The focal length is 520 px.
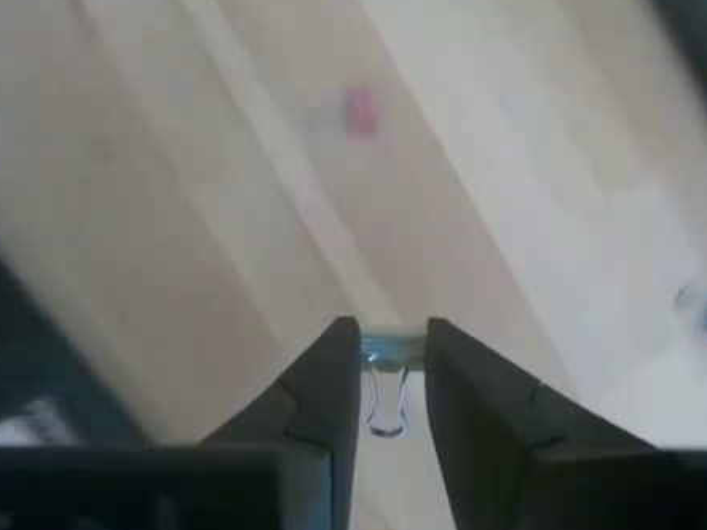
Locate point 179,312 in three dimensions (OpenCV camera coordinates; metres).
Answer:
(-0.066, 0.018, 0.195)

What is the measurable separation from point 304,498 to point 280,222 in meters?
0.152

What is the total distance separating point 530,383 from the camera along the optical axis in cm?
7.6

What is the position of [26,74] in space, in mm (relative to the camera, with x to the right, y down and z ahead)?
(-121, -70, 186)

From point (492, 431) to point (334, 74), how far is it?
0.157 m

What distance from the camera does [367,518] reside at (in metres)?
0.203

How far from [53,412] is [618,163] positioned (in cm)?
22.7

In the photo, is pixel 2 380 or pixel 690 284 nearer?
pixel 2 380

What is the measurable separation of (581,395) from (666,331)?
4.2cm

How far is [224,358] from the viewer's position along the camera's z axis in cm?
19.7

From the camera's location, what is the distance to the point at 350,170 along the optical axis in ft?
0.639

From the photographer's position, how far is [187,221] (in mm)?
193

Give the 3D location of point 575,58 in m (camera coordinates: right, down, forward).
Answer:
(0.084, -0.079, 0.196)

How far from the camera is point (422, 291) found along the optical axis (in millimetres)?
199

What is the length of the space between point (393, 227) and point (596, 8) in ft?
0.370

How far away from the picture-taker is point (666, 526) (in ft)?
0.127

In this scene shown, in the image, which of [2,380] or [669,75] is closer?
[2,380]

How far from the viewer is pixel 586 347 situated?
20.4 centimetres

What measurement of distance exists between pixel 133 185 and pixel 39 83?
1.99 inches

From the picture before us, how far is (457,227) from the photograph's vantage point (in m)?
0.198
